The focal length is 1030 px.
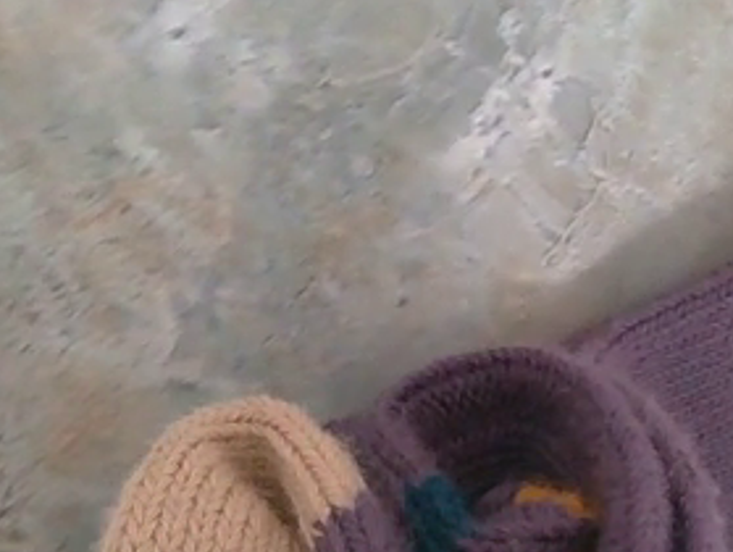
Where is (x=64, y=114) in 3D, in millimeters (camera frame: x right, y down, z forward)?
(-27, -14, 96)

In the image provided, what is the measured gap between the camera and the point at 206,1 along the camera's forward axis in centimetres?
10.1

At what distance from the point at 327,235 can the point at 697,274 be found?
0.180ft

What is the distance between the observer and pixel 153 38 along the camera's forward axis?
99mm

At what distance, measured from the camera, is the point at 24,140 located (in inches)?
3.73

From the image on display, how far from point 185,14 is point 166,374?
0.111 feet

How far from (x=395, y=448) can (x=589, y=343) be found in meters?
0.036

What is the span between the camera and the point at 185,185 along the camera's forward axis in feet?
0.333

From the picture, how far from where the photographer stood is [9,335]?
95mm

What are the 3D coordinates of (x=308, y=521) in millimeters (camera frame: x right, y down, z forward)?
(-5, 20, 81)

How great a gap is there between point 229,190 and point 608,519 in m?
0.049

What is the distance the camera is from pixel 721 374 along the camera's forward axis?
127mm

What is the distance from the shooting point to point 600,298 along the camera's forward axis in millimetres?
128

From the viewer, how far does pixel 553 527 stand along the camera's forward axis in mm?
84

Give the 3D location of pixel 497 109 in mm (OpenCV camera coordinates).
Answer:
(15, -19, 118)

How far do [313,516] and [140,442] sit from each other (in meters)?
0.027

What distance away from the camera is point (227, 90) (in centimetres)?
10.3

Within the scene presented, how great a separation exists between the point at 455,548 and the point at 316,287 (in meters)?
0.035

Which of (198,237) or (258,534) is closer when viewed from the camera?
(258,534)

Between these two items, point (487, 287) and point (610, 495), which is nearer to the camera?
point (610, 495)
